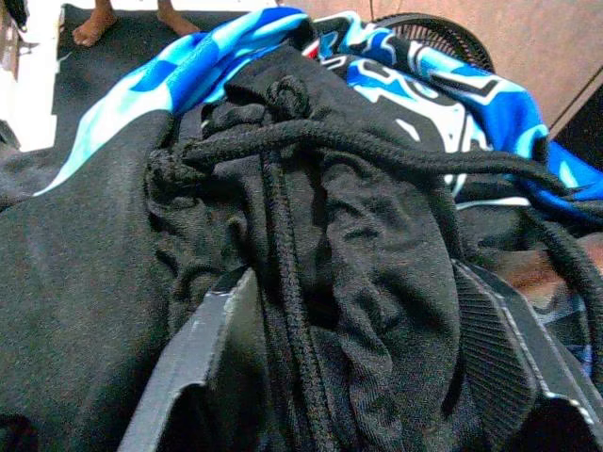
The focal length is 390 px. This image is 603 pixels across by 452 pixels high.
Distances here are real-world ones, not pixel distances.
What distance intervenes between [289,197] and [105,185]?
0.158ft

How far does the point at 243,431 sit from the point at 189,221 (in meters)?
0.053

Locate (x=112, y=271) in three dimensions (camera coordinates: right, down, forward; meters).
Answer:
(-0.046, 0.011, 0.092)

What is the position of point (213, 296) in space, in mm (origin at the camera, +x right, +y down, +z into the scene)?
(-21, 16, 88)

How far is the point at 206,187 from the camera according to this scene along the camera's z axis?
106 millimetres

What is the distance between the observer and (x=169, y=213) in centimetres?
10.2

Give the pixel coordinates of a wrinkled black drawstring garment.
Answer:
[366, 283]

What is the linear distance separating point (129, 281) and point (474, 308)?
8.1 cm

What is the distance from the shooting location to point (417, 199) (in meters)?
0.099

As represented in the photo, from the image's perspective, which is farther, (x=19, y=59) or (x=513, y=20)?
(x=19, y=59)

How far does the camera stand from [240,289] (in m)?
0.090

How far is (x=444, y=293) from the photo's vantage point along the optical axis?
0.293 feet

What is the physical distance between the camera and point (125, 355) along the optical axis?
84 mm

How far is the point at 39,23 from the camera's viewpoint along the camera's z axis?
53.16 inches

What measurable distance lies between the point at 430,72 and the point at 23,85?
1.395 m

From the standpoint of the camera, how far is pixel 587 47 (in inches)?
20.93

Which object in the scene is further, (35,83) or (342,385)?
(35,83)

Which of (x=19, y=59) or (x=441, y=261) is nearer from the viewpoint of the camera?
(x=441, y=261)
